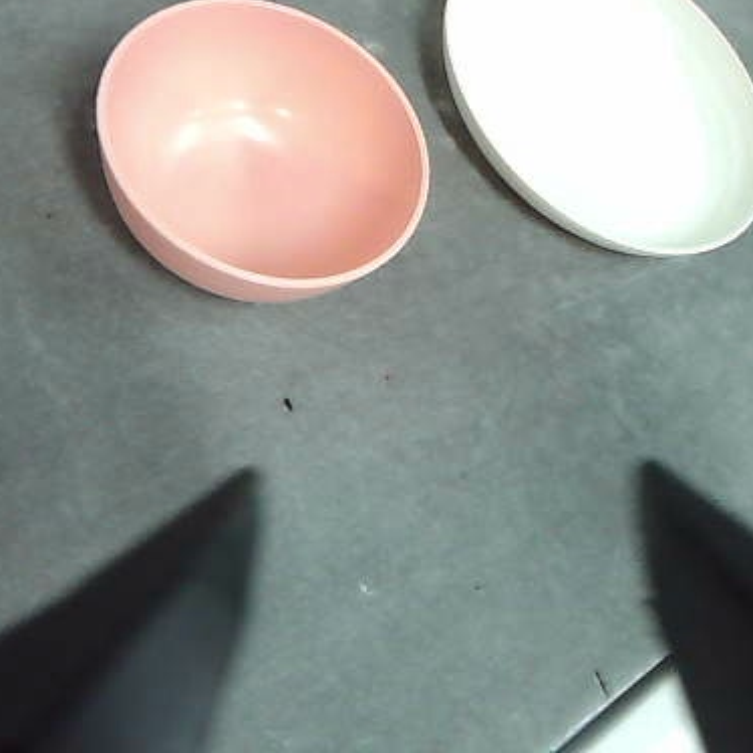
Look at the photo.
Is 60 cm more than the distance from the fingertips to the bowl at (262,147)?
yes
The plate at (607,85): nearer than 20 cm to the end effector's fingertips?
no
